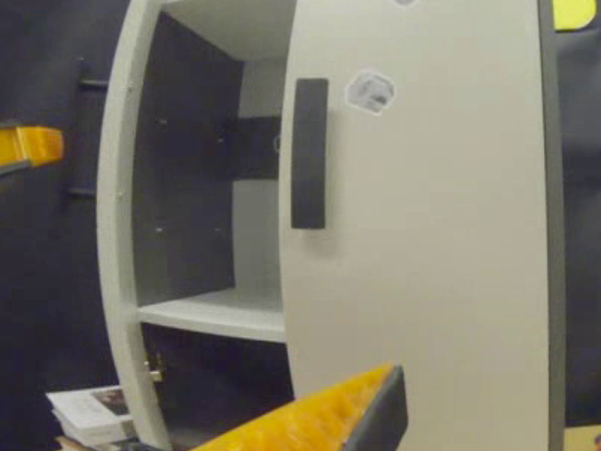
**Question:** Which of the point at (570, 353) and the point at (108, 175) is at the front, depth-wise?
**Answer:** The point at (108, 175).

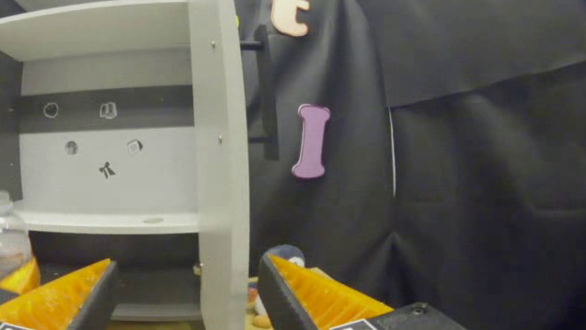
**Question:** Which of the cabinet at (86, 30) and the point at (226, 122) is at the front, depth-wise?
**Answer:** The point at (226, 122).

